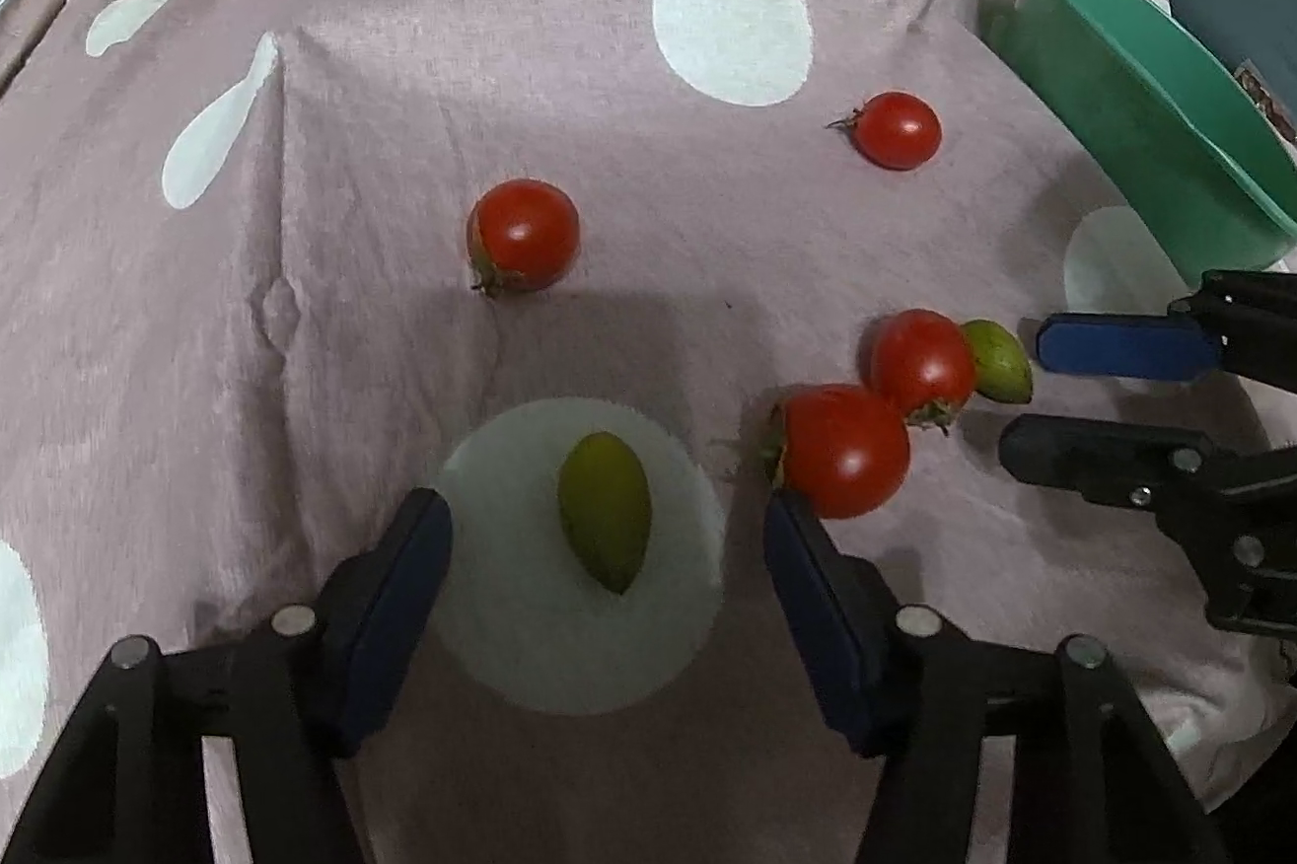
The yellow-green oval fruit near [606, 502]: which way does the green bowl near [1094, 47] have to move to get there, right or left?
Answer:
left
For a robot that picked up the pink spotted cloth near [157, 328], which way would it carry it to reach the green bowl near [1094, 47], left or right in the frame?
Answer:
right
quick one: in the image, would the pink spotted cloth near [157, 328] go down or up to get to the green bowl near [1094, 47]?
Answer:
up
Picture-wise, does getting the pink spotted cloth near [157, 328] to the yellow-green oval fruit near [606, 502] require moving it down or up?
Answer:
down
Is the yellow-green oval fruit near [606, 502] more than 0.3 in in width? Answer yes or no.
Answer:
yes
